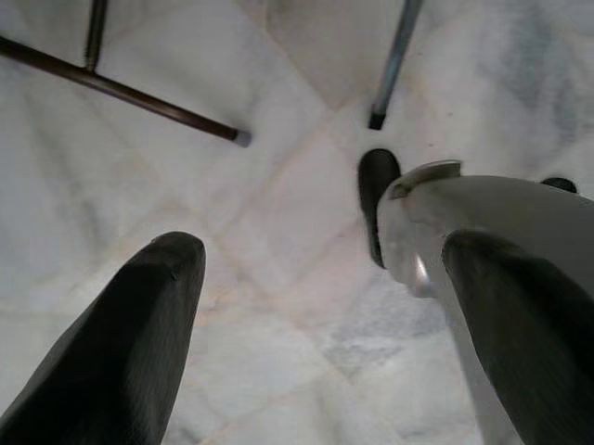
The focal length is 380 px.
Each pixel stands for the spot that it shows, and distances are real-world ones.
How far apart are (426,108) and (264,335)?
47.0 cm

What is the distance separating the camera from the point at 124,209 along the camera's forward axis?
64.8cm

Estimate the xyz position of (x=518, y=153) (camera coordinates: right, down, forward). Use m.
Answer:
(0.346, -0.112, 0.599)

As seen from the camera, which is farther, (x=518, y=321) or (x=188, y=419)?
(x=188, y=419)

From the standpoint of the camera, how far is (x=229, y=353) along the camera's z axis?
0.681 m

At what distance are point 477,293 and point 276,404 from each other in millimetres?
692

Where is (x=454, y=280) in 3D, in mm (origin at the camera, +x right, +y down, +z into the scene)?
(41, 15, 101)

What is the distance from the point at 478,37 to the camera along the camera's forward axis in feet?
1.883

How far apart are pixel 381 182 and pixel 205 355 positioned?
1.441 feet

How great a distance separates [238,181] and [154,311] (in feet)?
1.891

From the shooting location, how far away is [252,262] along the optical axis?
0.650m

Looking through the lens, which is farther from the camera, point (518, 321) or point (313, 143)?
point (313, 143)

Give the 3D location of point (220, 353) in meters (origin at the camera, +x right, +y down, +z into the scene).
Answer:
(-0.147, 0.238, 0.682)

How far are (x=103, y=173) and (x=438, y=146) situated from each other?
1.840 feet

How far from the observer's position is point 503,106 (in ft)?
1.929

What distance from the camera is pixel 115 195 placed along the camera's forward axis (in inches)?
25.37

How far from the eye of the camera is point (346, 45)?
0.584 m

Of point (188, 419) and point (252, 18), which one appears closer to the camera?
point (252, 18)

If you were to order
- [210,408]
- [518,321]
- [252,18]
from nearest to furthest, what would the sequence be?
[518,321]
[252,18]
[210,408]

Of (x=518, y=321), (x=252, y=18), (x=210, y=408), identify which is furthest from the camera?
(x=210, y=408)

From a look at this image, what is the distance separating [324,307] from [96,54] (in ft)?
1.663

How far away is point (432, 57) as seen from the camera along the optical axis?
1.906 feet

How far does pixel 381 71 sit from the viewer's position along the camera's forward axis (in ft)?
1.919
